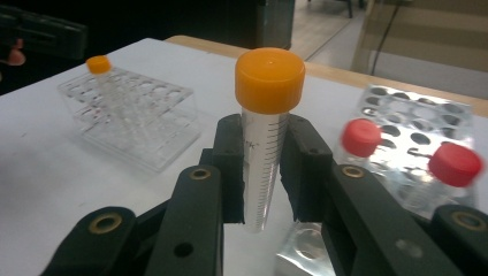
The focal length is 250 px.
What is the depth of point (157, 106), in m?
0.275
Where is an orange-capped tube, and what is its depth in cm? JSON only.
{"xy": [269, 67], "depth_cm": 6.4}
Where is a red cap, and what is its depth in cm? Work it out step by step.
Pixel: (455, 162)
Endpoints: (443, 182), (467, 148)
Apparent size = sqrt((467 - 443)^2 + (182 - 148)^2) = 42 px
True size ≈ 2.1 cm
Depth = focal length * true size / apparent size = 250 * 2.1 / 42 = 12.5 cm
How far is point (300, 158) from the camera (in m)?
0.076
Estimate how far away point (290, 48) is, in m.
2.354
